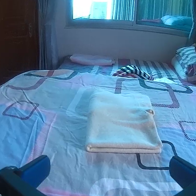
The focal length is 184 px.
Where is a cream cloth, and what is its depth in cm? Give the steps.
Pixel: (122, 122)
Endpoints: (87, 119), (155, 122)
Size in the image = √((155 - 87)² + (122 - 119)²) = 68 px
Physical size ≈ 17.8 cm
Distance = focal length × physical size / size in the image = 184 × 17.8 / 68 = 48.2 cm
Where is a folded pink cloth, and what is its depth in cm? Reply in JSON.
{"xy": [91, 60], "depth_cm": 200.6}
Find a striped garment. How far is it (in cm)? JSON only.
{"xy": [132, 69], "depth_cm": 128.2}
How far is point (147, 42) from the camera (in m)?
2.169
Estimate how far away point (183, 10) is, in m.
2.422
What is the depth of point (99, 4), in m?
2.205
